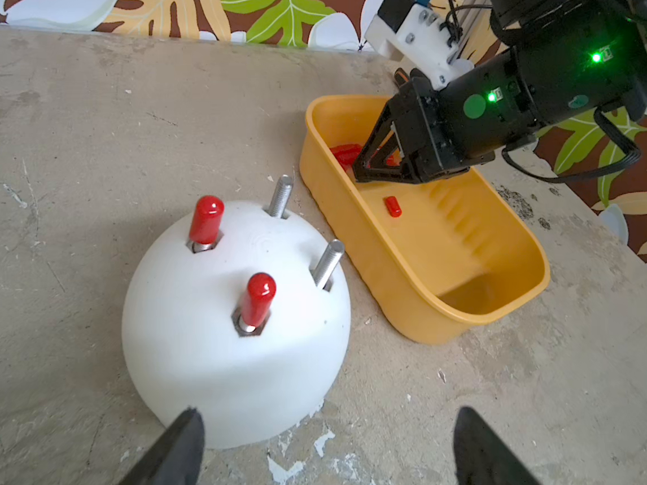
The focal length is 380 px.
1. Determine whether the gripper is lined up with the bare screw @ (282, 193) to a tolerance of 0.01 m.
No.
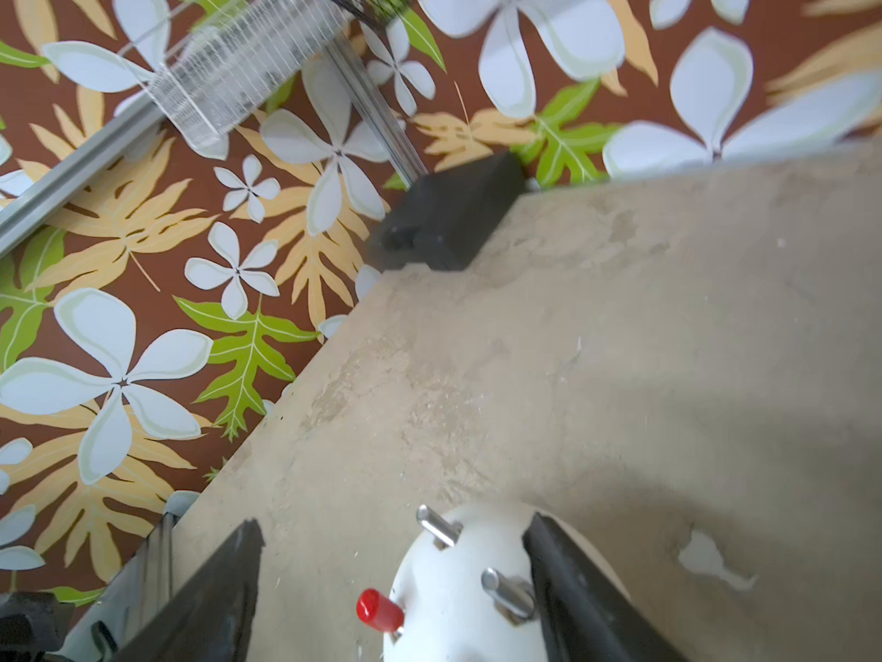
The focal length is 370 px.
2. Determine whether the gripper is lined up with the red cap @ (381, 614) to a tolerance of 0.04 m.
No.
